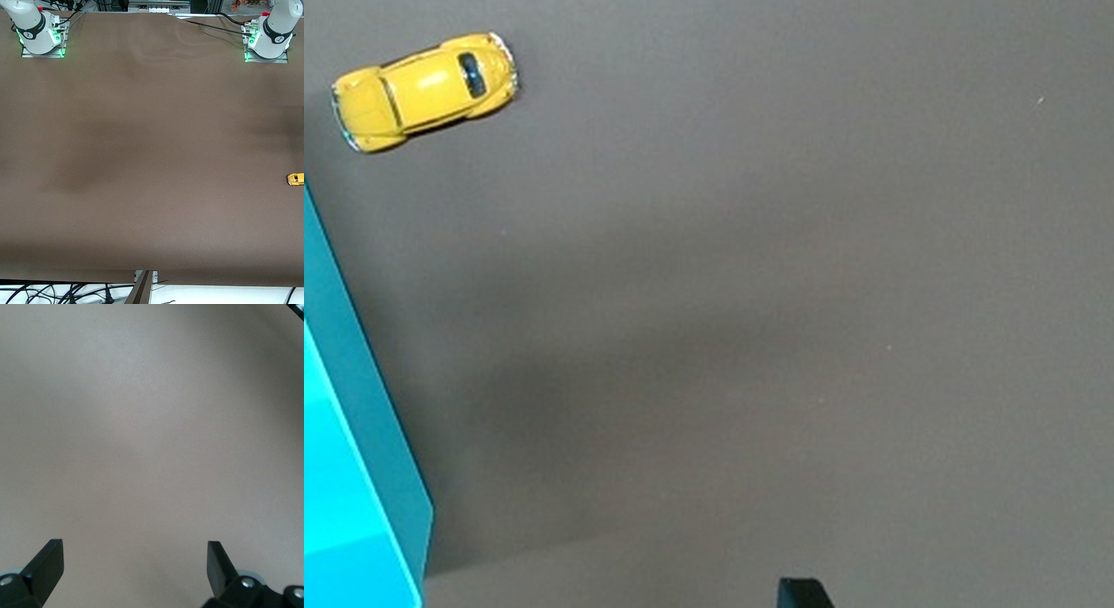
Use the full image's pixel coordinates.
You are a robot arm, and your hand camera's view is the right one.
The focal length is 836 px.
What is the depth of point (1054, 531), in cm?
59.0
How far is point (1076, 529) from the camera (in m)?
0.589
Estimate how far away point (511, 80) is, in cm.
49.4
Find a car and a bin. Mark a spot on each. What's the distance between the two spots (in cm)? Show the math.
Car: pixel (423, 93), depth: about 47.6 cm
Bin: pixel (358, 381), depth: about 50.3 cm
Gap across the image: about 17.4 cm
Depth gap = 50.3 - 47.6 = 2.7 cm
Straight-line distance = sqrt(gap across the image^2 + depth gap^2) = sqrt(17.4^2 + 2.7^2) = 17.6 cm
